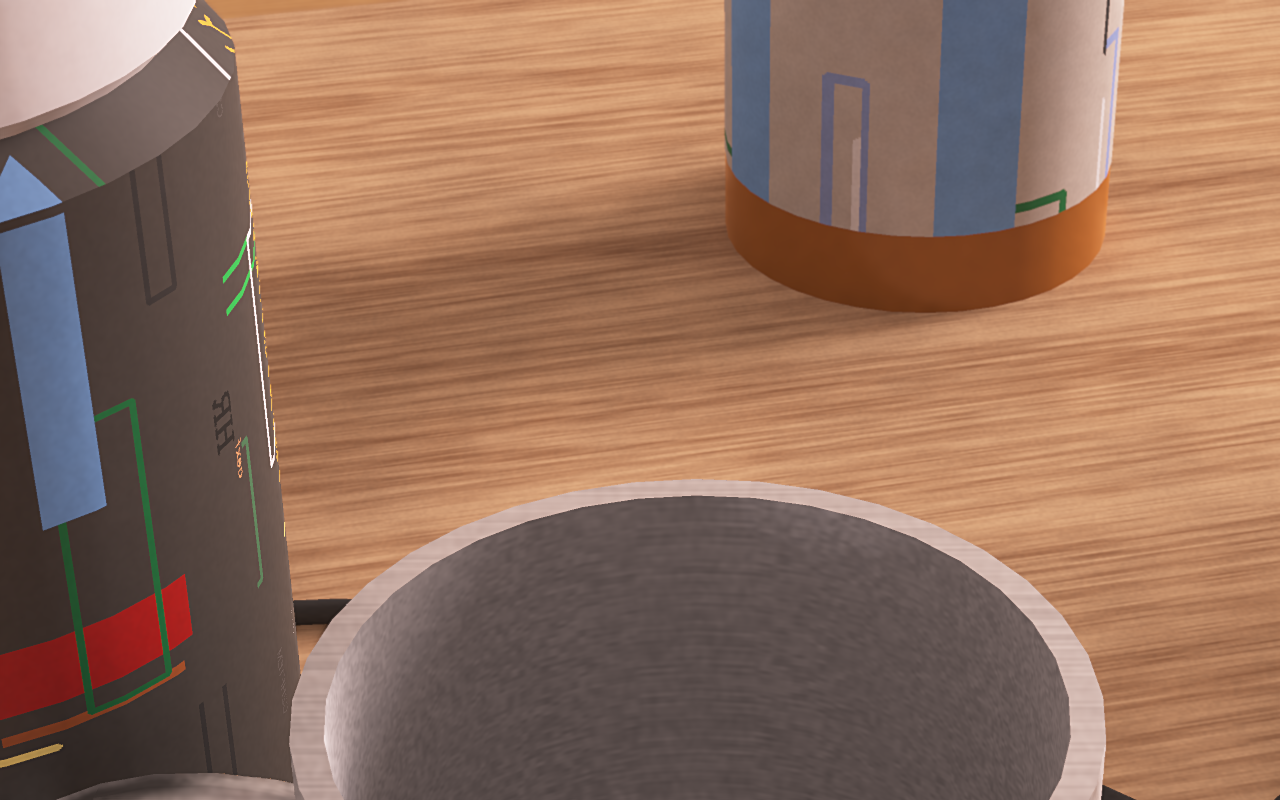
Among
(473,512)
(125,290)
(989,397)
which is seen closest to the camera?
(125,290)

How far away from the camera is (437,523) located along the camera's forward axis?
411 mm

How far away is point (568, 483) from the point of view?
1.379 ft

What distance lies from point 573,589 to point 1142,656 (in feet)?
0.453

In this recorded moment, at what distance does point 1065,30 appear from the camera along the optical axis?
0.445 m

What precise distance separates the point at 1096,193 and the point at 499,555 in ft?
0.782

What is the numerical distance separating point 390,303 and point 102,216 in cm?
24.1

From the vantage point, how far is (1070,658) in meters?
0.239

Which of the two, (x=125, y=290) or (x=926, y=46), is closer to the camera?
(x=125, y=290)

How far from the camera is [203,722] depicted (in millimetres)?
263

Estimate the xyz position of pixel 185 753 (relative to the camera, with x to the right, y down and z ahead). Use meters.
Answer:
(-0.045, 0.035, 0.262)

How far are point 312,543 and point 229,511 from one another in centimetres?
14.9

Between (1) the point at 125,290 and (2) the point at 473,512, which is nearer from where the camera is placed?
(1) the point at 125,290

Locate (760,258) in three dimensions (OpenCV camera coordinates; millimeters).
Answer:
(22, -25, 477)

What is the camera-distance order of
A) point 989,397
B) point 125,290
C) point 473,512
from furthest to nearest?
point 989,397 > point 473,512 > point 125,290

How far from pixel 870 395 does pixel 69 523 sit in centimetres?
22.0

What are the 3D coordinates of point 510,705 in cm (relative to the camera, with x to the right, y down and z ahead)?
(-1.3, 3.1, 26.9)

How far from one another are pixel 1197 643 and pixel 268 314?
0.177m

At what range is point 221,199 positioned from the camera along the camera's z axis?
24.7 cm

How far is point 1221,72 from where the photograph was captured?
549mm

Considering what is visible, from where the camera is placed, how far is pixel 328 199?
19.97 inches

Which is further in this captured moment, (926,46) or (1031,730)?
(926,46)

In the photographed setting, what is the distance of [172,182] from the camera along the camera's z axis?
23.8 centimetres
